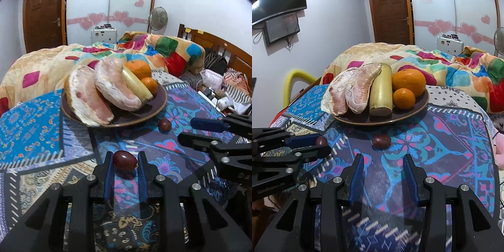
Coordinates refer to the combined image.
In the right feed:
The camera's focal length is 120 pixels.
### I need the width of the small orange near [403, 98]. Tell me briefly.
36 millimetres

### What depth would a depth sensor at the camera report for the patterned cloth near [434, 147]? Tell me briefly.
Its depth is about 148 millimetres.

